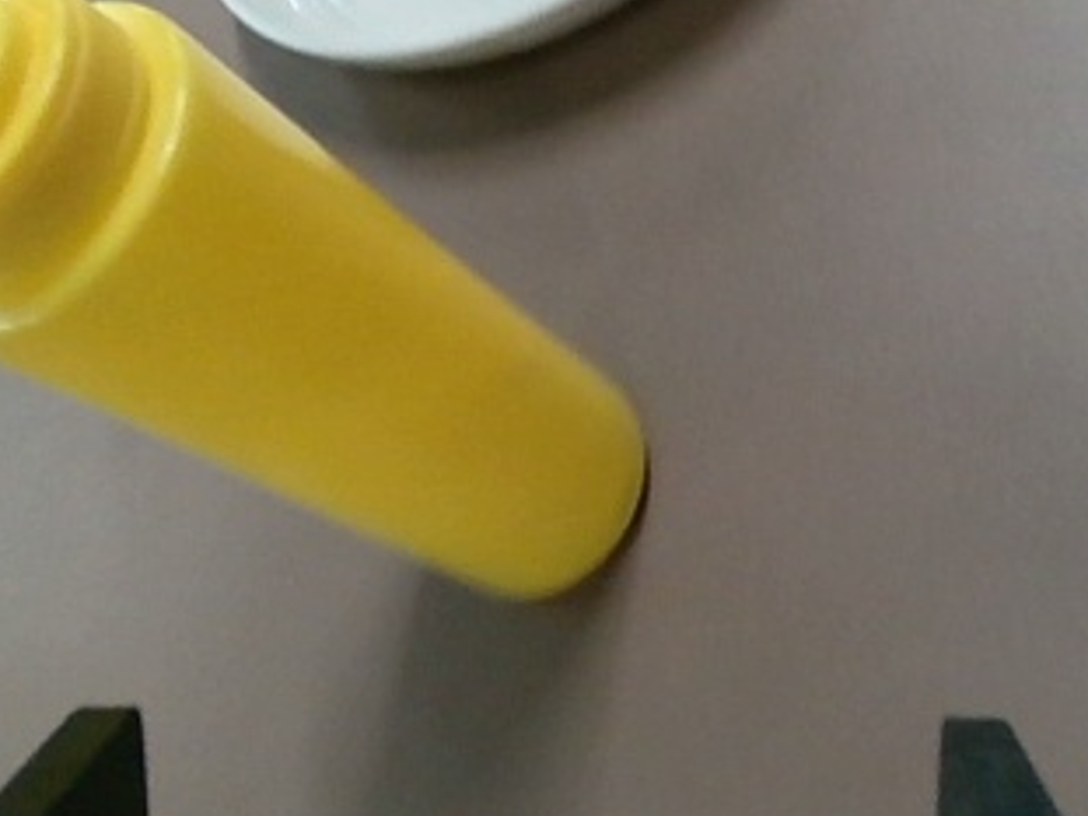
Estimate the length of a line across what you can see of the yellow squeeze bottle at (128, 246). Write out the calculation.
Real span: about 4.5 cm
Edges: (65, 390), (213, 57)
Span in the image = sqrt((213 - 65)^2 + (390 - 57)^2) = 364 px
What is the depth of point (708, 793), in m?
0.237
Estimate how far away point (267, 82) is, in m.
0.369
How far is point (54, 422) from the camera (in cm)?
35.0
